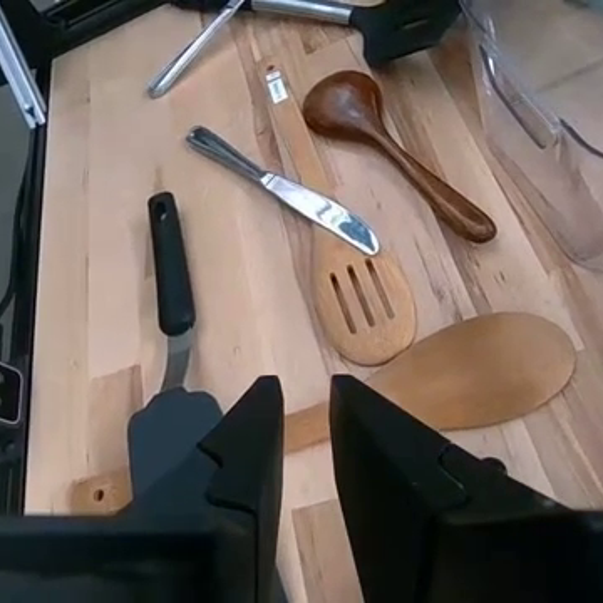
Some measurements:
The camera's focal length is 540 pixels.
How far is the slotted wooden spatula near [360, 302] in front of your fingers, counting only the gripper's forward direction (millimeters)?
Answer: 222 millimeters or so.
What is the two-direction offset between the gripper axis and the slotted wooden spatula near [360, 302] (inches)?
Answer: Move the gripper 2.0 inches to the right and 2.5 inches down.
